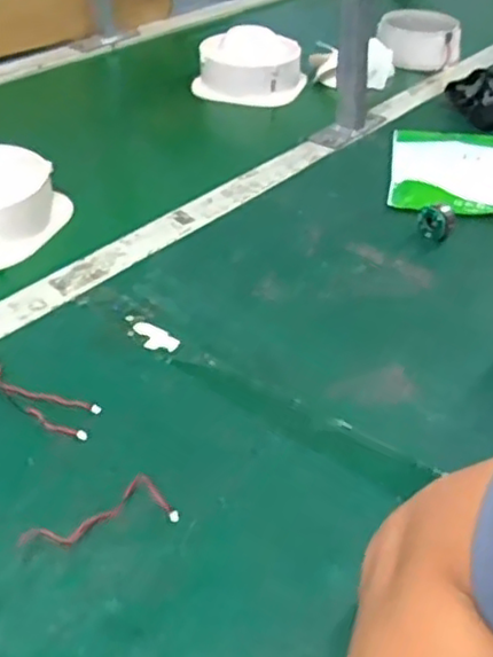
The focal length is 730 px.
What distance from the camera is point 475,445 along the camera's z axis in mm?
460

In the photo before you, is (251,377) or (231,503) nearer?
(231,503)

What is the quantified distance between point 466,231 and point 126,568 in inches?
17.16

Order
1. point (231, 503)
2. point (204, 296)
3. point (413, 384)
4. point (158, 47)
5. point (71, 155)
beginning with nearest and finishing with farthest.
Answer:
1. point (231, 503)
2. point (413, 384)
3. point (204, 296)
4. point (71, 155)
5. point (158, 47)

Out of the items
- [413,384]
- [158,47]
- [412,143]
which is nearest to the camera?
[413,384]

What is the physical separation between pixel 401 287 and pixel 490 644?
1.191ft

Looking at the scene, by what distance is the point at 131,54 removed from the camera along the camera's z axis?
107.7 cm

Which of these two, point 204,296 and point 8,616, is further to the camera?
point 204,296

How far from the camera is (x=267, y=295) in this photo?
58.9cm

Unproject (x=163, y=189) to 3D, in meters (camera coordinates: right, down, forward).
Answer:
(-0.115, -0.196, 1.043)

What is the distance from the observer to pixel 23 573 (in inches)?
15.80

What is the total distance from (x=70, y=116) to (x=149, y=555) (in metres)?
0.756

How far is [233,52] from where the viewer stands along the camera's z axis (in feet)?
3.196

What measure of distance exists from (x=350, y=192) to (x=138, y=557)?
443mm

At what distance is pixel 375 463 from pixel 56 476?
193 mm

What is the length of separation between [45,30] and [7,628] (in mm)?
905

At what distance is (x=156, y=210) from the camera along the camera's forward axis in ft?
3.374

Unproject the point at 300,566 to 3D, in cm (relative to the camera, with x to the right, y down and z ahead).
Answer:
(3.1, 13.0, 40.7)

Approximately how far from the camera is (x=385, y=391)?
50.6cm

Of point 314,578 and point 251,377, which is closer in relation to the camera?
point 314,578

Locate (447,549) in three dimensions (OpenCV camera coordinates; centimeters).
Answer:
(8.4, 9.2, 30.3)

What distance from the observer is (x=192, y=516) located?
1.410 ft

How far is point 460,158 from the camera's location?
0.780m
